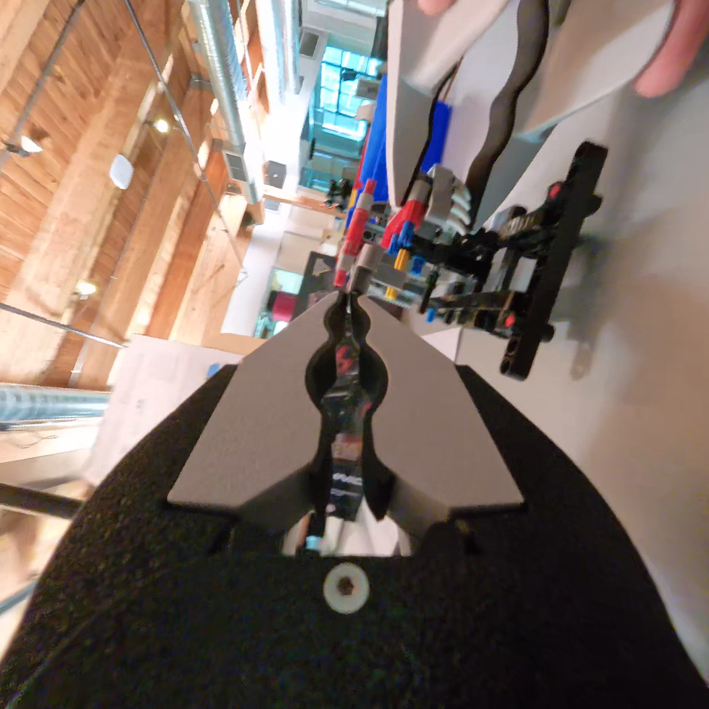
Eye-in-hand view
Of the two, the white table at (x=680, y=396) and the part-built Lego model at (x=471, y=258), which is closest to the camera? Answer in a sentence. Pretty sure it's the white table.
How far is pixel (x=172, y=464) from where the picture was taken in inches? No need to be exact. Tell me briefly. Depth: 3 inches.
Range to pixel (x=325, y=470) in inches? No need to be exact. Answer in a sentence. Its depth is about 3 inches.
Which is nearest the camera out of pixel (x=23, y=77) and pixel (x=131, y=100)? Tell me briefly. Pixel (x=23, y=77), it seems.
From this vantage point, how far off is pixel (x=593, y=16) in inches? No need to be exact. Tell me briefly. Roughly 4 inches from the viewpoint.
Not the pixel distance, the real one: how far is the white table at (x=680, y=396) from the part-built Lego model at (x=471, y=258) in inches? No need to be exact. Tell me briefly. Roughly 4 inches.
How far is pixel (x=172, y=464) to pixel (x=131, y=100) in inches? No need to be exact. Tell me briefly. Straight line: 183 inches.
